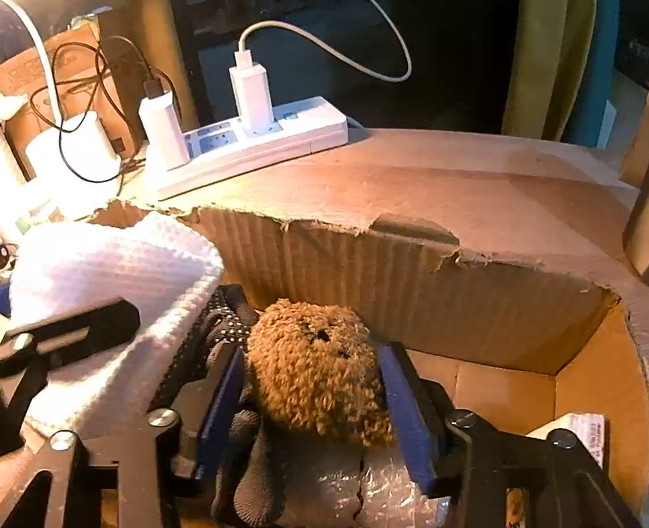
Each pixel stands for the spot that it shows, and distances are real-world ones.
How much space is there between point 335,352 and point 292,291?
61 millimetres

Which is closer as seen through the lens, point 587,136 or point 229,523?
point 229,523

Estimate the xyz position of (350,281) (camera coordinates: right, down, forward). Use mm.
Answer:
(11, 8, 154)

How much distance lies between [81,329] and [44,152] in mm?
287

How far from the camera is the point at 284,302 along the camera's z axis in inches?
5.85

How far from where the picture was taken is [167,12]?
322 mm

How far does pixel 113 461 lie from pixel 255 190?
0.249 m

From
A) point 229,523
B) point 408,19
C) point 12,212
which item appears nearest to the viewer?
point 229,523

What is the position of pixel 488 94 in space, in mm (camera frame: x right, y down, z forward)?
(380, -385, 684)

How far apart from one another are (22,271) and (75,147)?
0.772ft

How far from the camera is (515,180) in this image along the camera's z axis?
269 mm

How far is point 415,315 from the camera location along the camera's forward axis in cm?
15.5

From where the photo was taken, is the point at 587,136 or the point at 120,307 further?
the point at 587,136

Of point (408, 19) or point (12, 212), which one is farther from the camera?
point (408, 19)

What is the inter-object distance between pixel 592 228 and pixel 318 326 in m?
0.242

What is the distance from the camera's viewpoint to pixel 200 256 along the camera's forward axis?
0.497 ft

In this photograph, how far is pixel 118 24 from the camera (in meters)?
0.287

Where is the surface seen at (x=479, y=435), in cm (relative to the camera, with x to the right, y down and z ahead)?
(3.7, 4.1, 7.1)

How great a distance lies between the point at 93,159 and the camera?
28.7 centimetres

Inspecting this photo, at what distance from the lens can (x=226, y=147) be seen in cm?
28.6

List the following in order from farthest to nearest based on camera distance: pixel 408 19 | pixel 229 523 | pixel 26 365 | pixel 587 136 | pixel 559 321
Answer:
pixel 587 136
pixel 408 19
pixel 559 321
pixel 229 523
pixel 26 365

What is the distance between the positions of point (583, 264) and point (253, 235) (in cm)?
22.0

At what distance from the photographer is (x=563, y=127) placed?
2.153 feet
